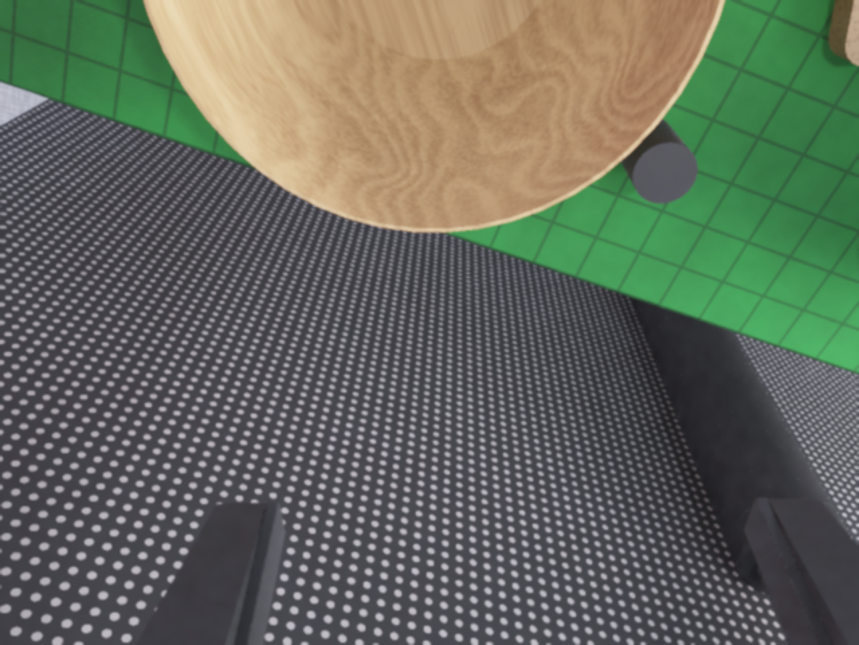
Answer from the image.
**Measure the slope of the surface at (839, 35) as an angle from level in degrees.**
90

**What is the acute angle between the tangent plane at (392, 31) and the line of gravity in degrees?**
90

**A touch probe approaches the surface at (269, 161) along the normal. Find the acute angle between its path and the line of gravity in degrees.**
84

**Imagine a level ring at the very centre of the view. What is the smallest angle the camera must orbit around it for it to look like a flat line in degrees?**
59

